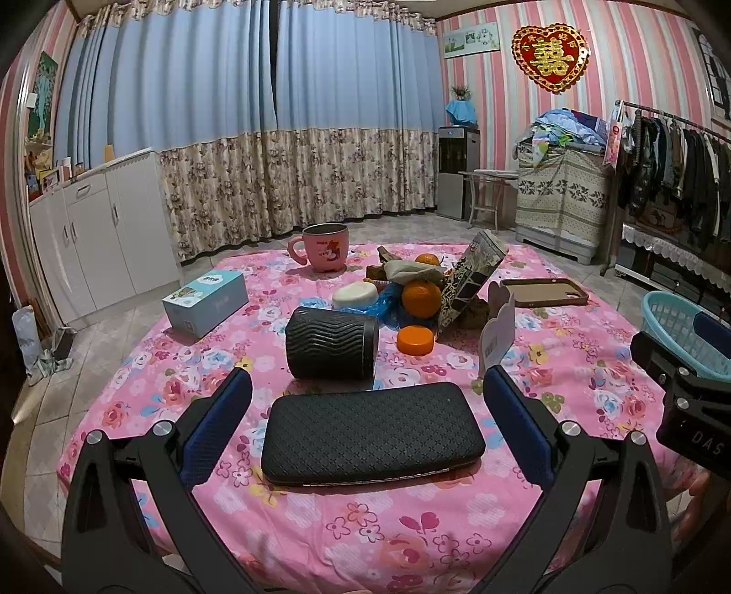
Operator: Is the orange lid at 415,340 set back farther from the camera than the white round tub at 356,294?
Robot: nope
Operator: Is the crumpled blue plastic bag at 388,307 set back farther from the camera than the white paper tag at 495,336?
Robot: yep
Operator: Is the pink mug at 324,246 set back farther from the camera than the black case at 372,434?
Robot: yep
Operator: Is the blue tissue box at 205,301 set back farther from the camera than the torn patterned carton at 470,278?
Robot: yep
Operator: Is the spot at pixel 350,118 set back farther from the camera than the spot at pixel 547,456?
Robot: yep
